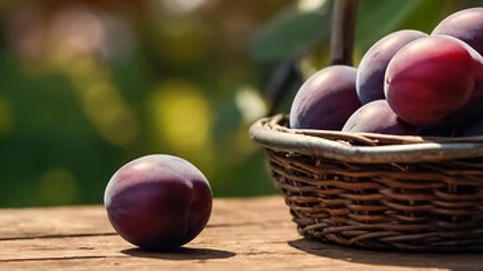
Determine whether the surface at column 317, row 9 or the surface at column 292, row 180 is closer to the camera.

the surface at column 292, row 180

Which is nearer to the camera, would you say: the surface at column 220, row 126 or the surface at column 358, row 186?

the surface at column 358, row 186

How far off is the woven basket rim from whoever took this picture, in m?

0.744 meters

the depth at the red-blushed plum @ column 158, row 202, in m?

0.804 meters

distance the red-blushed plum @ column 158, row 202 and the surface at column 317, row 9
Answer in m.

0.364 meters

